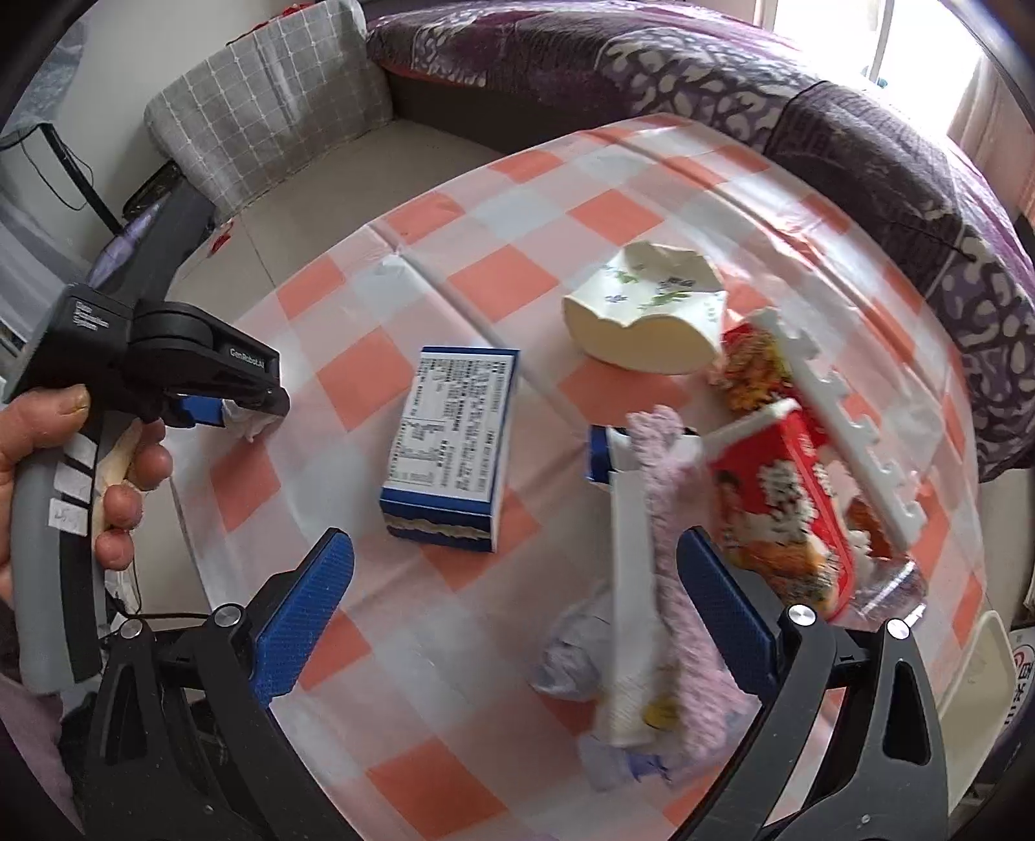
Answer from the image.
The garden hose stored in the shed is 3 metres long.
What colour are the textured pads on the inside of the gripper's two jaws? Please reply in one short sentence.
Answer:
The pads are blue.
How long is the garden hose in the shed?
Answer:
3 metres
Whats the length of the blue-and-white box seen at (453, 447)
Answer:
Around 4.1 inches long.
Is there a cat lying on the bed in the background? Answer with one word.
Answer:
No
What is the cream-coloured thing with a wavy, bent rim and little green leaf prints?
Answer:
A crushed paper cup
